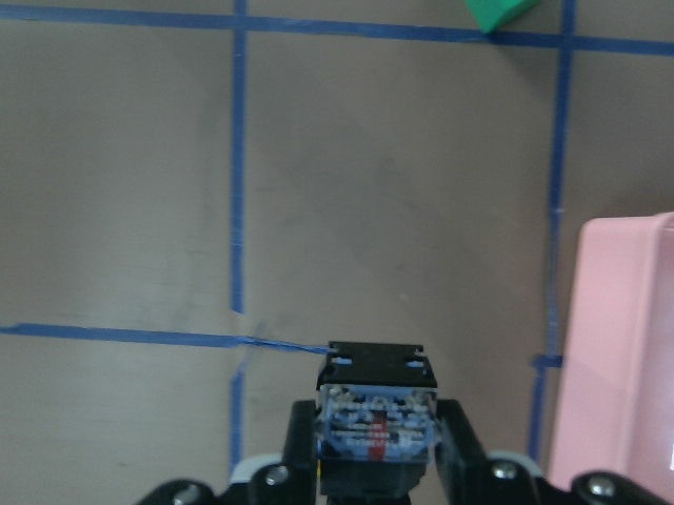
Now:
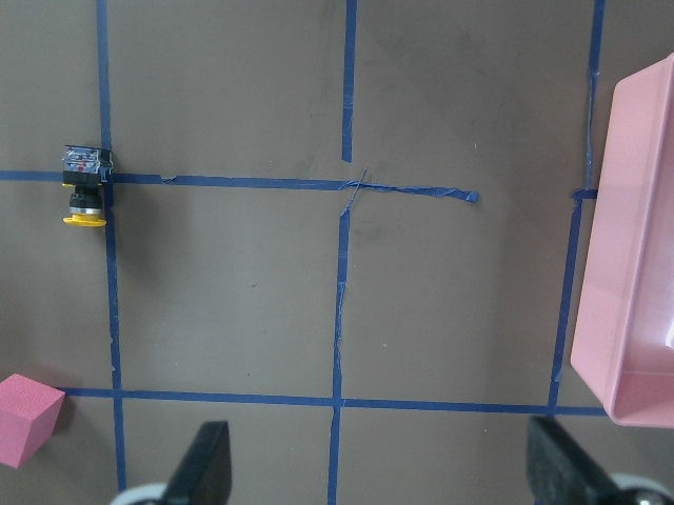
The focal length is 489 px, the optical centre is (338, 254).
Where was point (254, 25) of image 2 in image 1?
[117, 140]
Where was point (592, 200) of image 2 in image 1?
[557, 369]
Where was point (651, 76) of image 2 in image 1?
[629, 235]
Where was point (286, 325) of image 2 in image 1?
out of view
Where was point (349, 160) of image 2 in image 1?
[240, 310]
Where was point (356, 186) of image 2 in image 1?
[251, 344]
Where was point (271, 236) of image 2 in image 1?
[139, 403]
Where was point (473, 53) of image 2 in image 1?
[399, 180]
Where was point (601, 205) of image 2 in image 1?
[568, 381]
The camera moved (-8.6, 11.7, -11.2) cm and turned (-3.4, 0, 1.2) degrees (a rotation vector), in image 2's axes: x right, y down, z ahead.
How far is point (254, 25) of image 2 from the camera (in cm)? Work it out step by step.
In image 1: (117, 140)
Lens distortion: small
With the camera's turn undone = (117, 140) rotated by (3.4, 0, -1.2) degrees = (111, 114)
Parallax in x = 111 - 254 = -143 px
Pixels from centre = 111 - 338 = -227 px
Depth = (focal length * move right - pixels from centre * move ahead) / parallax = (489 * (-8.6) - (-227) * (-11.2)) / (-143) = (-4205.4 - 2542.4) / (-143) = -6747.8 / (-143) = 47.2 cm
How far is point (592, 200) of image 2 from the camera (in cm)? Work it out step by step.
In image 1: (557, 369)
Lens distortion: small
With the camera's turn undone = (557, 369) rotated by (3.4, 0, -1.2) degrees = (556, 334)
Parallax in y = 334 - 200 = 134 px
Pixels from centre = 334 - 254 = 80 px
Depth = (focal length * move down - pixels from centre * move ahead) / parallax = (489 * 11.7 - 80 * (-11.2)) / 134 = (5721.3 - (-896)) / 134 = 6617.3 / 134 = 49.4 cm
